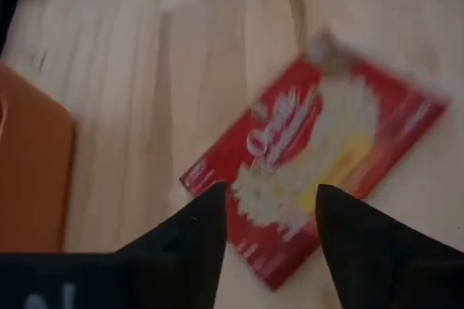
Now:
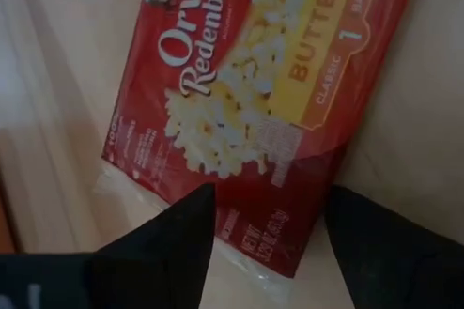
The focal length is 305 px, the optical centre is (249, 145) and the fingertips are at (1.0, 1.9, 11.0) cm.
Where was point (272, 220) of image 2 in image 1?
[275, 257]
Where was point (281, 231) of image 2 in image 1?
[278, 264]
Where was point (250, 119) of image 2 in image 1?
[284, 201]
